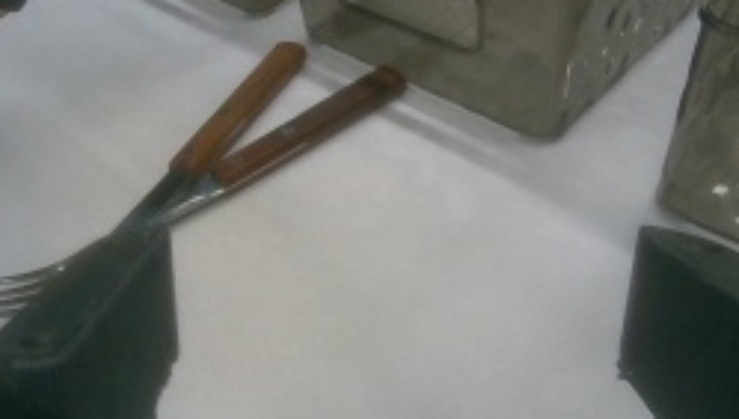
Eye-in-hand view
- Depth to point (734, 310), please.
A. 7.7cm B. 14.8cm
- A
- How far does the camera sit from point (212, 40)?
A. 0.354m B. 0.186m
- A
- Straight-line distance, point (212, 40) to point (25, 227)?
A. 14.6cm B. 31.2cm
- A
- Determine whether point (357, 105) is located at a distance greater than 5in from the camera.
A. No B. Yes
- B
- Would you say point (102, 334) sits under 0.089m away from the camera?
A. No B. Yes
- B
